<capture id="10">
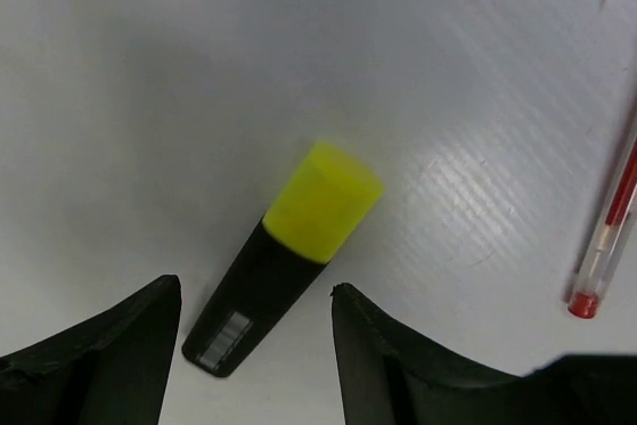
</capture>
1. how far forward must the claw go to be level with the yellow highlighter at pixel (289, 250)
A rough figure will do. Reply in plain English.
It's 0.01 m.
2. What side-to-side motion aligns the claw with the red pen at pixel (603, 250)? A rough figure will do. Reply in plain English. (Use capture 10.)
0.11 m to the right to line up with the red pen at pixel (603, 250).
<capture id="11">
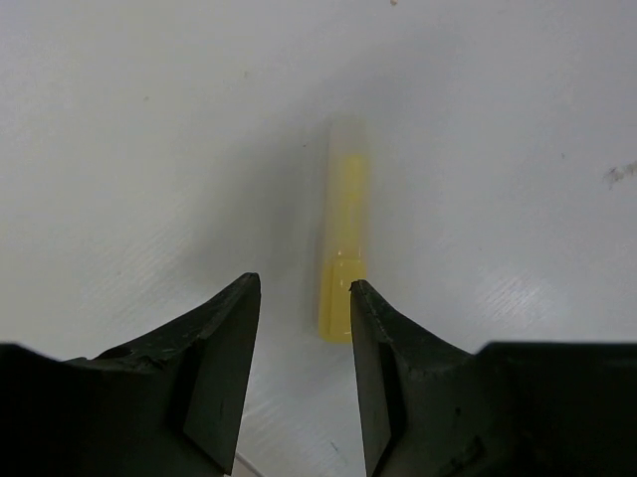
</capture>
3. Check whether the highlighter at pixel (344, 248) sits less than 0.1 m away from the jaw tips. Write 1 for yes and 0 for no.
1
